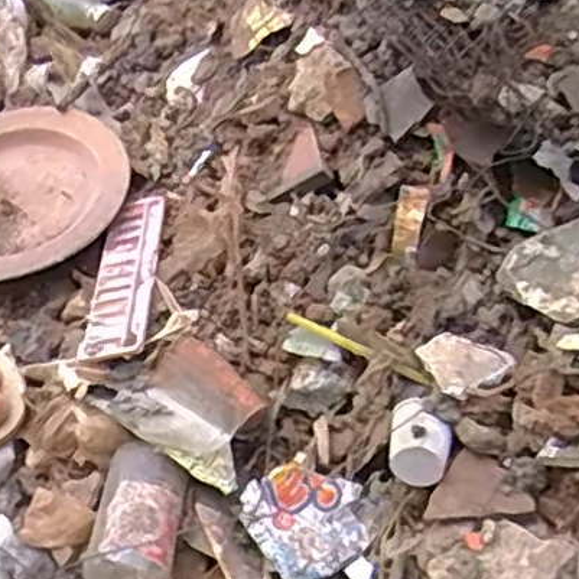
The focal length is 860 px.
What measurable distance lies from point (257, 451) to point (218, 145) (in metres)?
0.241

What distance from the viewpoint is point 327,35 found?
2.061ft

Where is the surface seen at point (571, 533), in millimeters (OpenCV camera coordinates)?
(149, 131, 474)

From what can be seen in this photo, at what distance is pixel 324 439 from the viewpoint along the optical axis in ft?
1.803

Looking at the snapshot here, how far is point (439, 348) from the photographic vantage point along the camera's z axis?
0.525 m

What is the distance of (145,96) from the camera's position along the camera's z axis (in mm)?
782

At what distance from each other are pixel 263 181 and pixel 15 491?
0.278 m

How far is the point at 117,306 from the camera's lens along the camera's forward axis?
60.3cm

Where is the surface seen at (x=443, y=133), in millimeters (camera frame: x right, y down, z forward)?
(98, -100, 563)

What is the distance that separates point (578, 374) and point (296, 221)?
0.217 m

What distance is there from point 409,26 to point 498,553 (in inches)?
12.07

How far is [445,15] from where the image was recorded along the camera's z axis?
51.1 cm

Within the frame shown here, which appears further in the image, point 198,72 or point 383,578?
point 198,72

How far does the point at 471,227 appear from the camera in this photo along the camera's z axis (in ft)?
1.842

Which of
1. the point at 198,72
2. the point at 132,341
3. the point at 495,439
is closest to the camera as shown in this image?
the point at 495,439

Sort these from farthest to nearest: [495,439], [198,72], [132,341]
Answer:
1. [198,72]
2. [132,341]
3. [495,439]

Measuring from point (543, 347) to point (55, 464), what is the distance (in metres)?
0.322

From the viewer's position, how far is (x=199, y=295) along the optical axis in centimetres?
61.0

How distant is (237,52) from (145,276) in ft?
0.687

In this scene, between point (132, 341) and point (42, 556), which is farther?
point (132, 341)

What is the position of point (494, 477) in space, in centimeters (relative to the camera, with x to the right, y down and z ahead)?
(11.6, 10.7, 50.2)

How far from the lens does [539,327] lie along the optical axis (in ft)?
1.715
